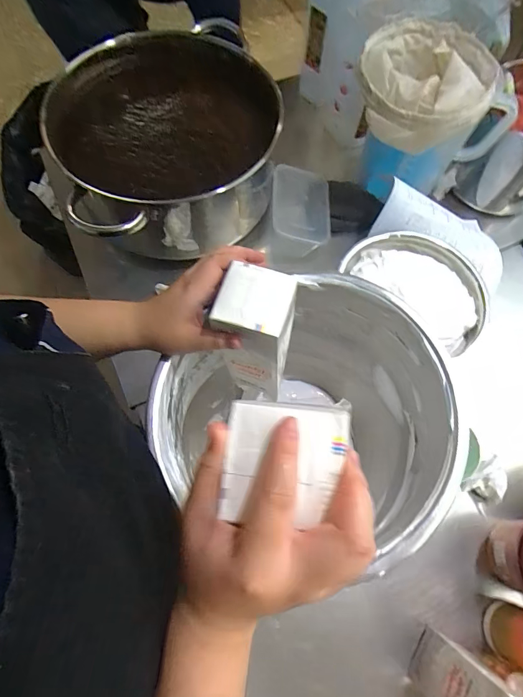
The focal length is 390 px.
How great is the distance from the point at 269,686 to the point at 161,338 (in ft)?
1.762

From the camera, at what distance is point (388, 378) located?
0.593m

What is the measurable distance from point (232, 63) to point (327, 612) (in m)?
0.991

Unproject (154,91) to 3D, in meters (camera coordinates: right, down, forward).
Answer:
(-0.227, -0.545, 0.830)

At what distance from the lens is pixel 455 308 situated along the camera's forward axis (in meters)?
0.683

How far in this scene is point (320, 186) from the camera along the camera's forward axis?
850 mm

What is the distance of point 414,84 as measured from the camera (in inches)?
24.08

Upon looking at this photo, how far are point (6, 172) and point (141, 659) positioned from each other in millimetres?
1443

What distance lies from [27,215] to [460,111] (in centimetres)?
126.0

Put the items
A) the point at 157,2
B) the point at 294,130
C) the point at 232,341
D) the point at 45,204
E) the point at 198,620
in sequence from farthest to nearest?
the point at 45,204 > the point at 157,2 > the point at 294,130 > the point at 232,341 > the point at 198,620

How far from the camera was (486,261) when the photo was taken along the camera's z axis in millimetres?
771

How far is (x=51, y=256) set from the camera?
130.7 cm

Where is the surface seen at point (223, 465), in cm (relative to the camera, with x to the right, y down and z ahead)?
(-2.3, 7.0, 23.4)

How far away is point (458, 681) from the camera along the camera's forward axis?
1.546 feet

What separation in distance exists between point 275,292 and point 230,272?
0.175 ft

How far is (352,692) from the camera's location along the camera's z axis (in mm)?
569

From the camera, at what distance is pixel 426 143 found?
2.181 ft

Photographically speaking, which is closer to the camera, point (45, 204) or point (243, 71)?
point (243, 71)

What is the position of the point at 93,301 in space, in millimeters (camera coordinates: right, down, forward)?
(-185, -52, 430)

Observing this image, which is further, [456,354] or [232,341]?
[456,354]

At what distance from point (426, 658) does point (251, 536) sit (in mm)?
543

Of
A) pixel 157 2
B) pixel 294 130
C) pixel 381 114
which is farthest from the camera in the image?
pixel 157 2

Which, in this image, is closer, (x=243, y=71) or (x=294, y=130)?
(x=243, y=71)
